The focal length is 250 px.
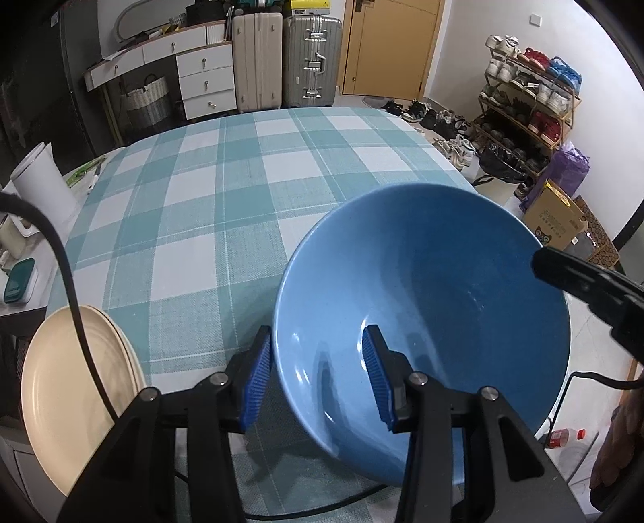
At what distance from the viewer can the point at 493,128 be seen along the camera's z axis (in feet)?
3.95

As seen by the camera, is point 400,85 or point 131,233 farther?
point 400,85

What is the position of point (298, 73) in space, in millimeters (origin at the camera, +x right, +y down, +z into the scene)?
(-141, -1214, 1194)

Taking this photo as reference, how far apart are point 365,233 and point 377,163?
0.861 feet

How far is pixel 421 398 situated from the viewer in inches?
2.59

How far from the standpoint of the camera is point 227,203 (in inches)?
11.61

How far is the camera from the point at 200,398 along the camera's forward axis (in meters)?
0.06

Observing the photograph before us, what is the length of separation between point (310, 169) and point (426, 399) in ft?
1.13

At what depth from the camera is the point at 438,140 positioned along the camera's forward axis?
1.18 metres

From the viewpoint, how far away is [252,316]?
0.22 m

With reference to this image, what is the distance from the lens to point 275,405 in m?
0.17

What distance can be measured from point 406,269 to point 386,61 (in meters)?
2.39

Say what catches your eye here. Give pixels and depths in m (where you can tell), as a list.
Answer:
- black cable (69,282)
- shoe rack (531,105)
- white kettle (40,177)
- checked table (226,209): 0.289 m
- small teal case (18,282)
- bowl (435,306): 0.180 m

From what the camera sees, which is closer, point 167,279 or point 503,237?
point 503,237

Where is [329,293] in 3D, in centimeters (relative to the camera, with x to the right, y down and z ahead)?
(0.5, 1.6, 15.6)

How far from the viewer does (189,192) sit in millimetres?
305

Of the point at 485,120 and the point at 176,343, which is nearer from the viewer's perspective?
the point at 176,343

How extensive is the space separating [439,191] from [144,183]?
1.365ft
